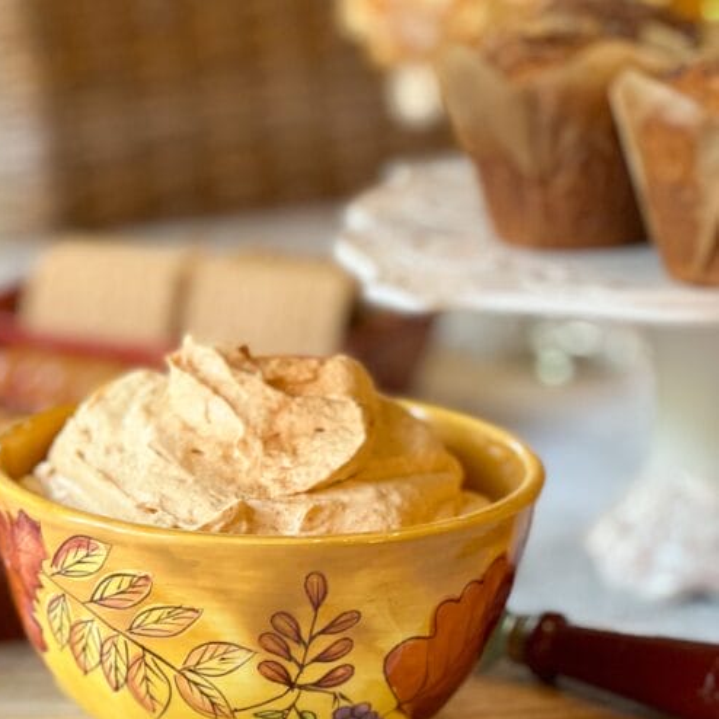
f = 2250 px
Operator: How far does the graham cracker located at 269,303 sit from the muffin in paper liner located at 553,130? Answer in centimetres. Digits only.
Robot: 24.7
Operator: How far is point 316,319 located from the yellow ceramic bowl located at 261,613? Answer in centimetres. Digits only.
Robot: 38.5
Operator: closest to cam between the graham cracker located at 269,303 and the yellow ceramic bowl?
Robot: yellow ceramic bowl
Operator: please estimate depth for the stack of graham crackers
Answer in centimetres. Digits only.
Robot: 94.5
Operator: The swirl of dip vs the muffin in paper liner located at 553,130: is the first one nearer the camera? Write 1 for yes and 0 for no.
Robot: 1
